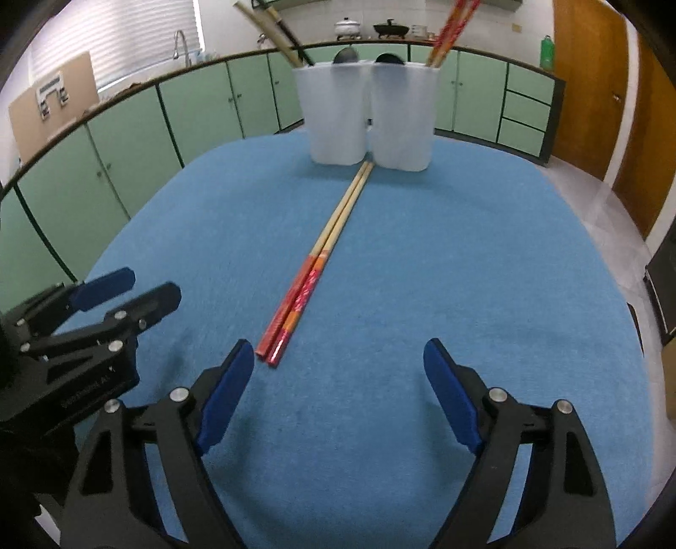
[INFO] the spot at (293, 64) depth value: 19.9 cm
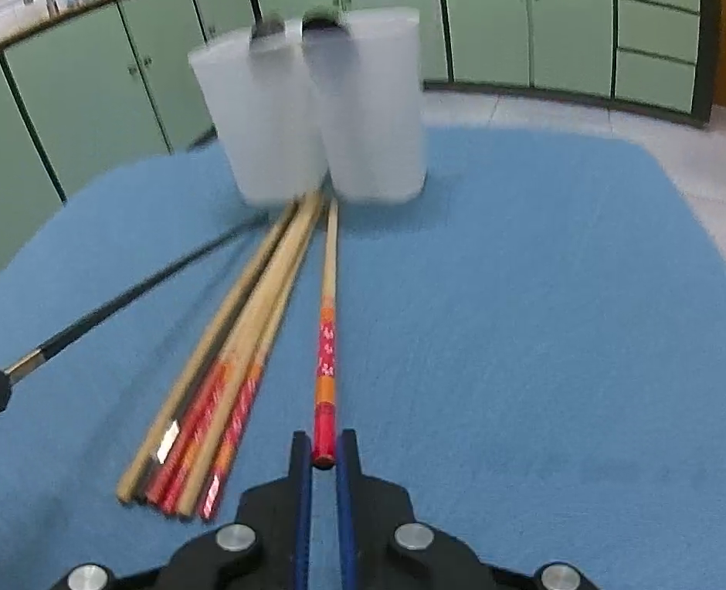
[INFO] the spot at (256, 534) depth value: 7.0 cm
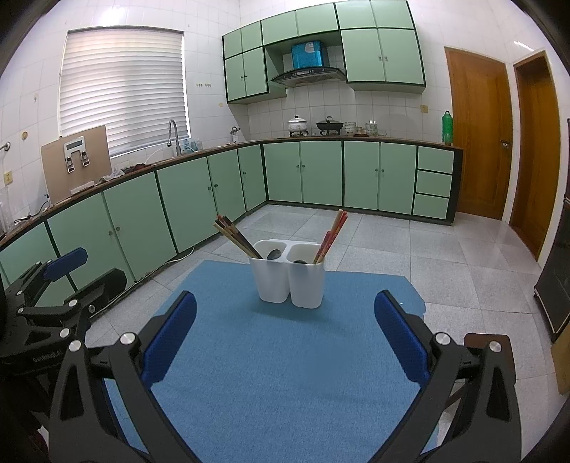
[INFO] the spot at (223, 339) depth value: 38.2 cm
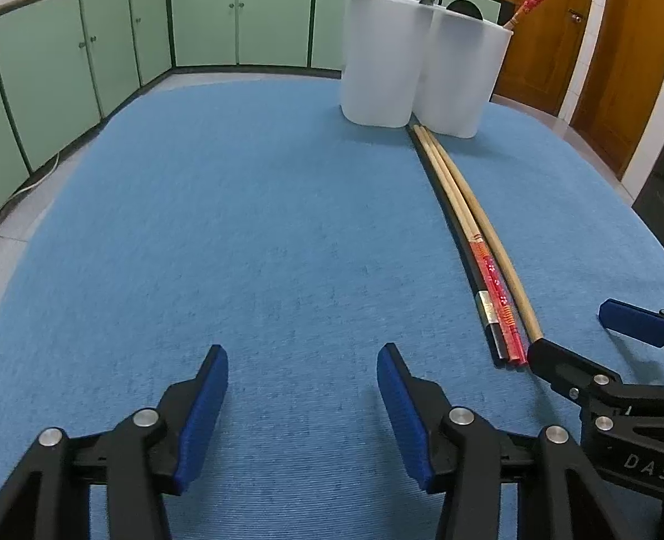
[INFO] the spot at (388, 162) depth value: 25.7 cm
